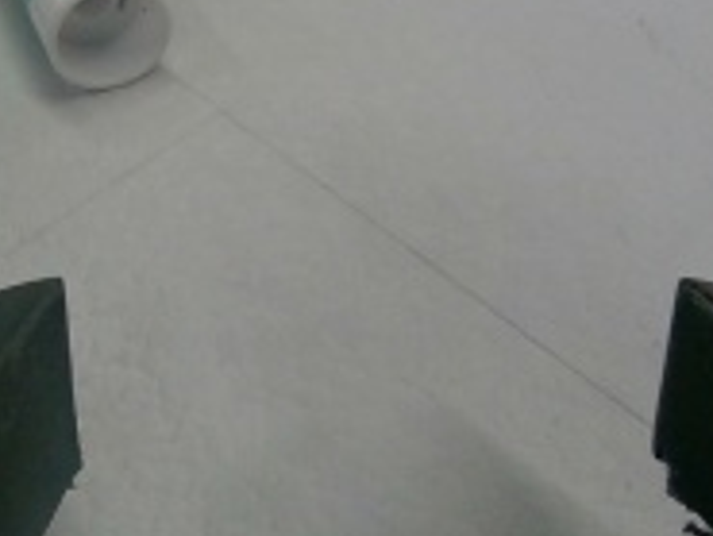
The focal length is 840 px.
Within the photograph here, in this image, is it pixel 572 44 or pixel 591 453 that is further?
pixel 572 44

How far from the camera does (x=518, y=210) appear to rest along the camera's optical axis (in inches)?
6.24

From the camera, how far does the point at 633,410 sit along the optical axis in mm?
136

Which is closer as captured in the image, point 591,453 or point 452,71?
point 591,453

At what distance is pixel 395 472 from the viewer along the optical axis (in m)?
0.126

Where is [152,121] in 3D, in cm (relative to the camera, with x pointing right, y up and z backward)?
(-4.1, 2.9, -16.6)

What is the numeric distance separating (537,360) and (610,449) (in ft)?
0.059

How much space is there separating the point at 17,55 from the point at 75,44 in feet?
0.078

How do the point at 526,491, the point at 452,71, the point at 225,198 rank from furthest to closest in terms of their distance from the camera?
the point at 452,71 > the point at 225,198 > the point at 526,491

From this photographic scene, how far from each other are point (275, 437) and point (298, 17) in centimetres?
10.2

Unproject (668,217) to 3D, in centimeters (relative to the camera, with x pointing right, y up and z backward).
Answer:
(5.7, 0.9, -16.0)

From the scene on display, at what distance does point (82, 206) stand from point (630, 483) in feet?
0.342

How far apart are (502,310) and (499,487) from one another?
0.032 metres

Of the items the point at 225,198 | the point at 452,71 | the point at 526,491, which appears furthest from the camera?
the point at 452,71

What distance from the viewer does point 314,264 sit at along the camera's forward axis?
0.484ft

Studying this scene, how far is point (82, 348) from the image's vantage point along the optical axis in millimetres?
134

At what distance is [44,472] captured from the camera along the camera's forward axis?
0.273 ft

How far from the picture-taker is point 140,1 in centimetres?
15.9

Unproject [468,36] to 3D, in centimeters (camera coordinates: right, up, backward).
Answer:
(2.4, 5.1, -18.8)

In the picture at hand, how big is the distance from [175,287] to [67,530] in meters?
0.045

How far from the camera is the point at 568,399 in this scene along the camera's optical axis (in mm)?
136

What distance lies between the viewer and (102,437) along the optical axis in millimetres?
125

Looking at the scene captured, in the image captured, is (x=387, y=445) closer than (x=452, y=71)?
Yes
